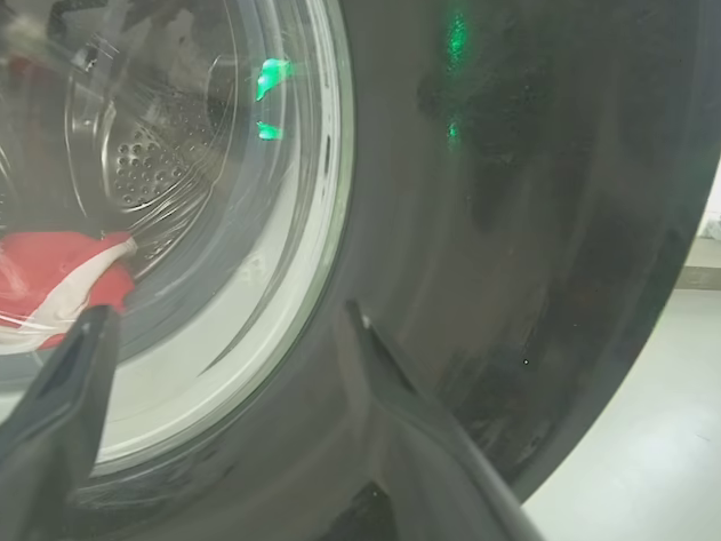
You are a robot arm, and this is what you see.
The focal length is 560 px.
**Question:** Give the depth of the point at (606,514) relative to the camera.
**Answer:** Close to 861 mm.

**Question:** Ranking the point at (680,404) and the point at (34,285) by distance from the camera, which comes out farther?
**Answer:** The point at (680,404) is further away.

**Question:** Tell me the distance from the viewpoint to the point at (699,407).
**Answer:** Around 1203 mm.

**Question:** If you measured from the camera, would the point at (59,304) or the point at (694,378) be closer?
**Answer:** It looks like the point at (59,304) is nearer.

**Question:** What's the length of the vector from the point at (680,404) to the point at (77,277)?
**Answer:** Straight line: 1192 mm.

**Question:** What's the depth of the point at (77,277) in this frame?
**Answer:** Approximately 334 mm.

